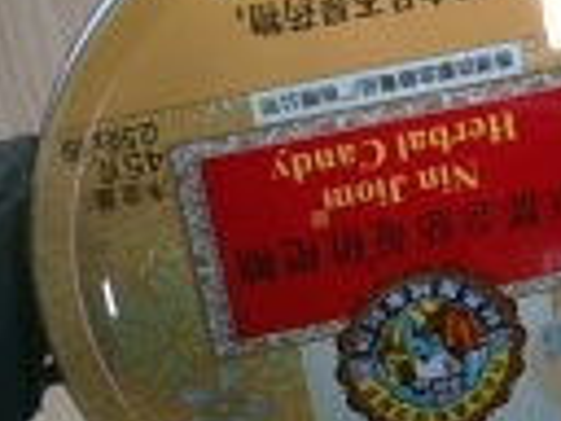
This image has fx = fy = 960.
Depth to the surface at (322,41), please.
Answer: 8.0 centimetres.
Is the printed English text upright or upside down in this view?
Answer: The printed English text appears upside down.
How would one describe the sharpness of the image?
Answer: Blurry and low in resolution
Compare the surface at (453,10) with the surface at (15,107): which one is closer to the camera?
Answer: The surface at (453,10).
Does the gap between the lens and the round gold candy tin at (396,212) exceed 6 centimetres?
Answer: Yes.
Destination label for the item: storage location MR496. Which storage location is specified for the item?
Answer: The specified storage location is MR496.
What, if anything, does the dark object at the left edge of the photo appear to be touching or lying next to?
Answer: A round gold tin
